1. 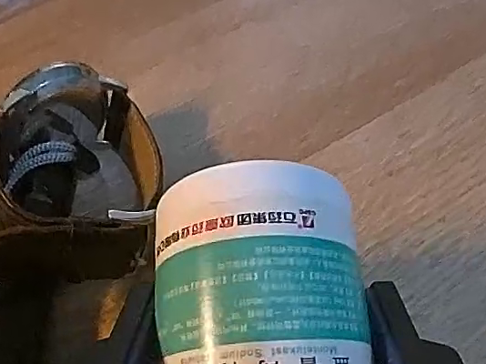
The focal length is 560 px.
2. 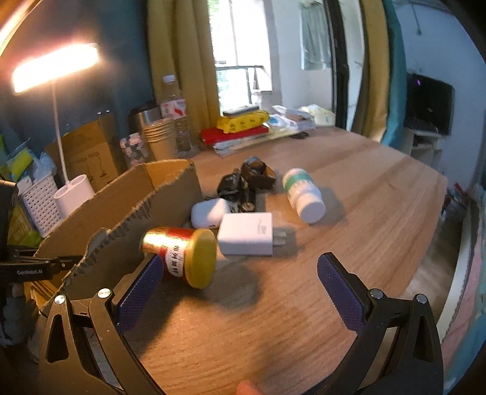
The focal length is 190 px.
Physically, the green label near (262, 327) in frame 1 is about 40 millimeters in length.
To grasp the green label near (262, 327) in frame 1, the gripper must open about 20 millimeters.
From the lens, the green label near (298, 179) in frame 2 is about 237 millimeters away.
